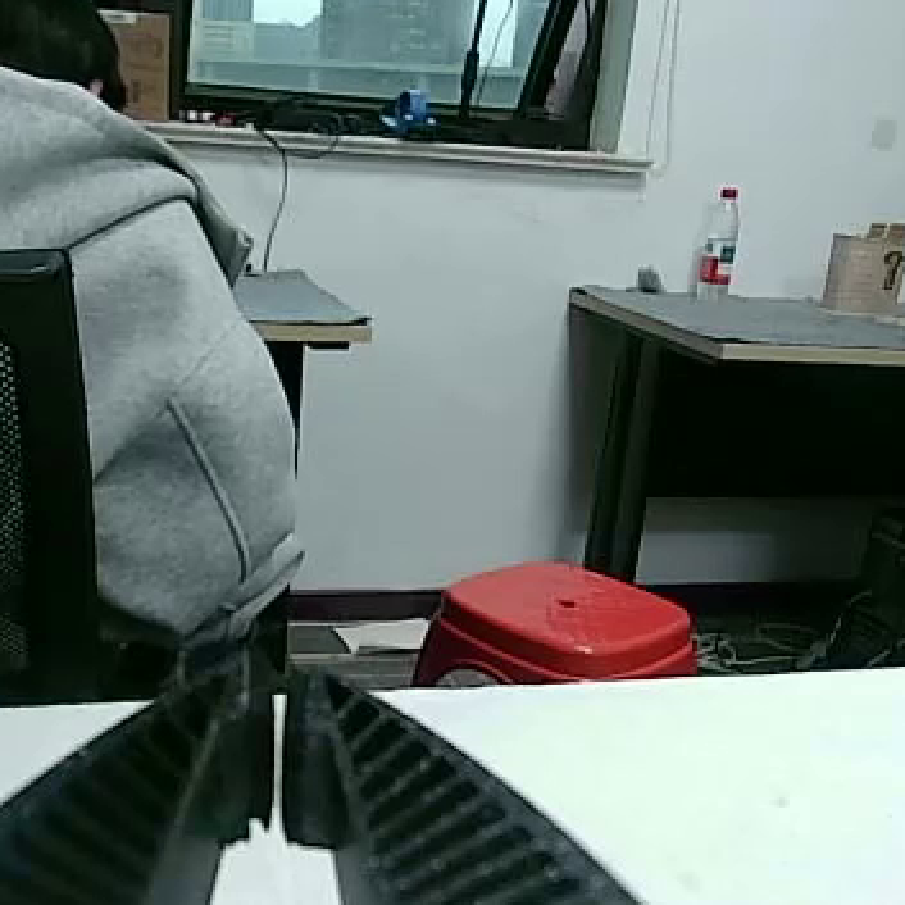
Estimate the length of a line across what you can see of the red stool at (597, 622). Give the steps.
Real size ≈ 23.6 cm
Edges: (433, 626), (692, 620)
Apparent size = √((692 − 433)² + (626 − 620)²) = 259 px
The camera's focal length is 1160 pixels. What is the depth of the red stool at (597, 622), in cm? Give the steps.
Distance = focal length × real size / apparent size = 1160 × 23.6 / 259 = 105.7 cm
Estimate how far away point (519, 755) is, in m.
0.421
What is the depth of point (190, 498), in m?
0.606
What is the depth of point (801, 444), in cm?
152.3
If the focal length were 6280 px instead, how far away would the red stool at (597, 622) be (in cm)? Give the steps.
Distance = focal length × real size / apparent size = 6280 × 23.6 / 259 = 572.2 cm
